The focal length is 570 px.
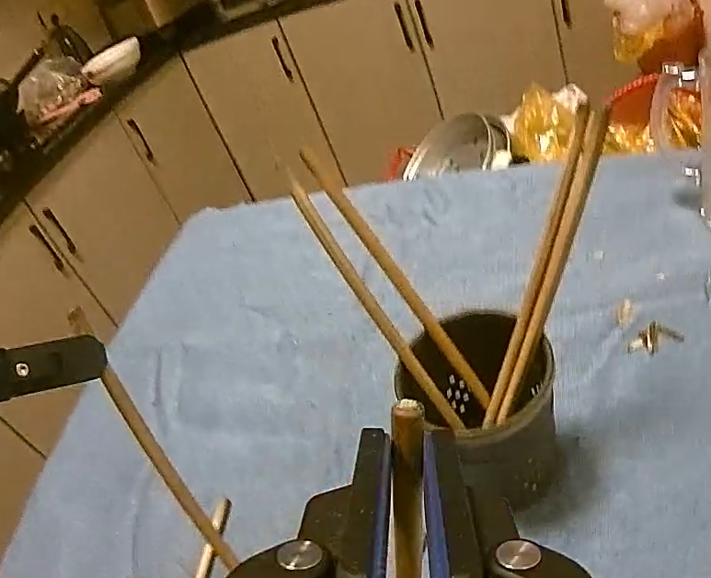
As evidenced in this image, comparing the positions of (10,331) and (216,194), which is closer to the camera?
(10,331)

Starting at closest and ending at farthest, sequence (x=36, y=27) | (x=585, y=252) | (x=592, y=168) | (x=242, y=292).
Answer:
(x=592, y=168)
(x=585, y=252)
(x=242, y=292)
(x=36, y=27)

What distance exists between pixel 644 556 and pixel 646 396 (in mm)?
110

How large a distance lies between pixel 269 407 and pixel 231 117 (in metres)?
1.458

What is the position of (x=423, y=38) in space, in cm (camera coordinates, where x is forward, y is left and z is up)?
(138.4, -17.1, 66.3)

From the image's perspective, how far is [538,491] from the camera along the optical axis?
11.97 inches

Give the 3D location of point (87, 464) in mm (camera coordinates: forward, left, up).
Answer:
(450, 242, -155)

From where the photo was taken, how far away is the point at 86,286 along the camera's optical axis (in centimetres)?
123.6

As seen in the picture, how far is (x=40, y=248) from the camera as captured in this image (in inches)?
43.73

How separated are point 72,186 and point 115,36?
648 millimetres

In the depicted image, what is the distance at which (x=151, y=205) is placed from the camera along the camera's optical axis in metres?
1.465

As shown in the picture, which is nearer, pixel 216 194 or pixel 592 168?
pixel 592 168

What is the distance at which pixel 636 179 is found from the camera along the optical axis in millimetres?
486

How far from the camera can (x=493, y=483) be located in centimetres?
28.2

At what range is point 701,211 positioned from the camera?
420 millimetres

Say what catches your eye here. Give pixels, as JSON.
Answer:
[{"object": "dark cup", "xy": [484, 421]}]

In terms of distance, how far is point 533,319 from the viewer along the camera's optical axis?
26.9 centimetres

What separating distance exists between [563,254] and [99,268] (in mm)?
1257
